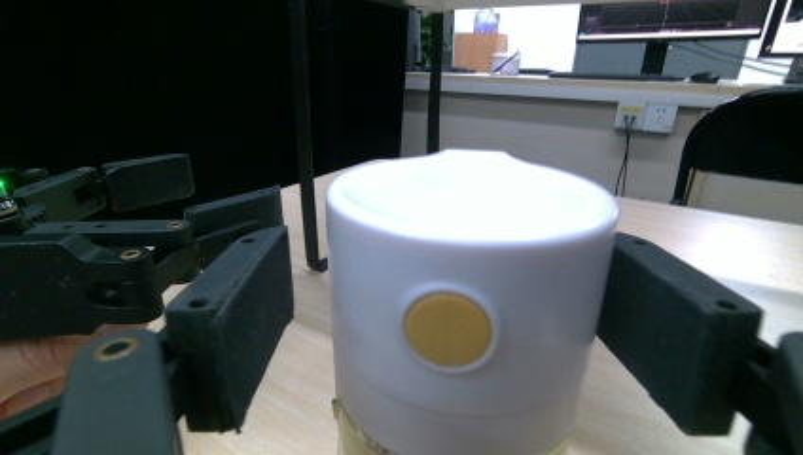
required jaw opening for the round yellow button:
1.4 centimetres.
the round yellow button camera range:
6.7 centimetres.
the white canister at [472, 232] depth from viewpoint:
6.4 centimetres.
